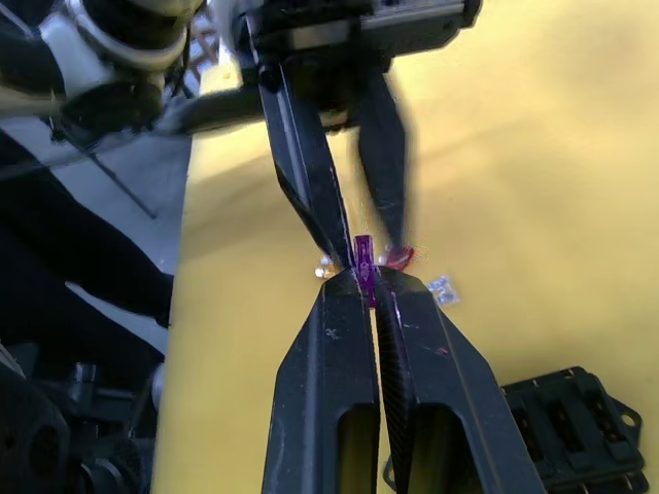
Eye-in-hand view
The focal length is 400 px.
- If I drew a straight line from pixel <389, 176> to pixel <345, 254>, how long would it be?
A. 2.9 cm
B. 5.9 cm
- A. 2.9 cm
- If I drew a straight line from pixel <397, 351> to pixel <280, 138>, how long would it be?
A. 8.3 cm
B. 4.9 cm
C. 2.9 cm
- A. 8.3 cm
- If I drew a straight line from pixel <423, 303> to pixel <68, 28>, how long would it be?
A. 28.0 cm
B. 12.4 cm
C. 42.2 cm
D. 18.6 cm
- A. 28.0 cm
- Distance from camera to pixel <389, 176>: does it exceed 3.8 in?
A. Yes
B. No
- A. Yes
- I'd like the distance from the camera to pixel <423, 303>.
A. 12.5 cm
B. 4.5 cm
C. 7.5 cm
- C. 7.5 cm
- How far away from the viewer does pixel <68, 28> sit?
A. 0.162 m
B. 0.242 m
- B. 0.242 m
